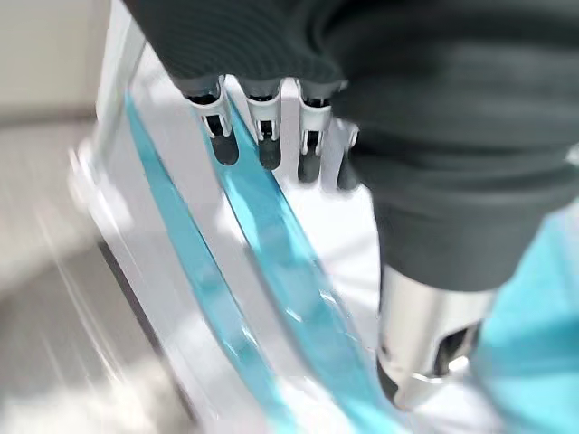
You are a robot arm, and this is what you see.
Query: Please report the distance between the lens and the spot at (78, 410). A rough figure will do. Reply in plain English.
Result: Roughly 46 centimetres from the viewpoint.
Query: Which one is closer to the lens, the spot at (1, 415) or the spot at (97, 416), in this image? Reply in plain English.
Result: I'd say the spot at (1, 415).
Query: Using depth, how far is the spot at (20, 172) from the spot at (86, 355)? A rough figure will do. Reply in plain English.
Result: roughly 35 centimetres
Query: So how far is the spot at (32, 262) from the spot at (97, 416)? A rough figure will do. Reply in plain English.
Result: Just about 28 centimetres.
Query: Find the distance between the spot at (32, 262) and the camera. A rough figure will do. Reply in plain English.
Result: 47 centimetres, roughly.
